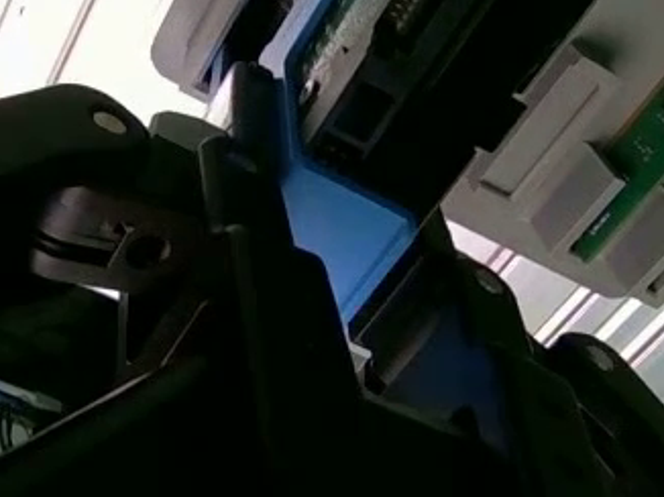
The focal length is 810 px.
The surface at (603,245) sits 11.1 inches from the camera.
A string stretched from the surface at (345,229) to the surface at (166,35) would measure 6.1 inches.
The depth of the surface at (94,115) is 4.2 inches.
